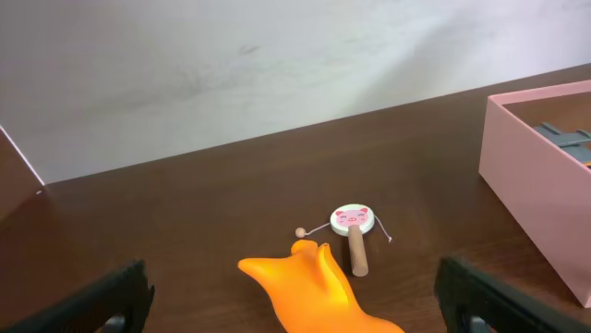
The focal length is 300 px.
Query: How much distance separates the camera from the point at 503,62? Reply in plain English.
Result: Roughly 23.0 inches from the viewpoint.
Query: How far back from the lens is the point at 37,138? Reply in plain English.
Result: 24.3 inches or so.
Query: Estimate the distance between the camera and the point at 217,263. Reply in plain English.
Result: Depth: 13.7 inches.
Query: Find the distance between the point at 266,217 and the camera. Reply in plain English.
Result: The point at 266,217 sits about 15.7 inches away.
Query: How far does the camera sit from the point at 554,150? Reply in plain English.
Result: 9.4 inches, roughly.
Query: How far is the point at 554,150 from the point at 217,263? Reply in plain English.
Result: I get 13.5 inches.
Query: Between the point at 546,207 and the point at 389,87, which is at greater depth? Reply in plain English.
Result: The point at 389,87 is more distant.
